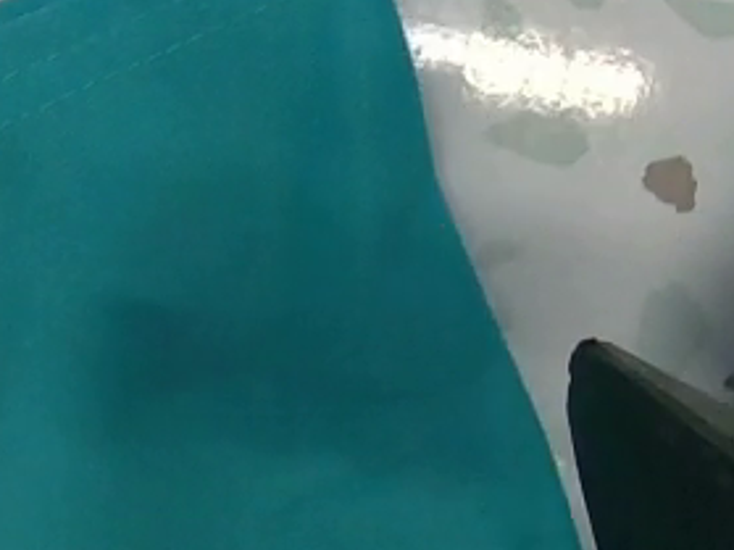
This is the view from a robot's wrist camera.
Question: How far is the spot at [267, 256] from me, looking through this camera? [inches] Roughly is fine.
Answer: Maybe 7 inches.

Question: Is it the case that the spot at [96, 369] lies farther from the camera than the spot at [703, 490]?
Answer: yes

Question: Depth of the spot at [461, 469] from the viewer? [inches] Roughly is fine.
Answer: About 8 inches from the camera.

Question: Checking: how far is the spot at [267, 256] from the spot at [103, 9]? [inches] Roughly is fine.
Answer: My estimate is 2 inches.

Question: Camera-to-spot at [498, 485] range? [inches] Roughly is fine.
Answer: 8 inches from the camera.

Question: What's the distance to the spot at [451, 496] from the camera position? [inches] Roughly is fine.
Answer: Estimated at 8 inches.

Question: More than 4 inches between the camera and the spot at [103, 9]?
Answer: yes

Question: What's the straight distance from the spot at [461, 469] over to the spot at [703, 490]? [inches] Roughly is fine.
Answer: My estimate is 3 inches.

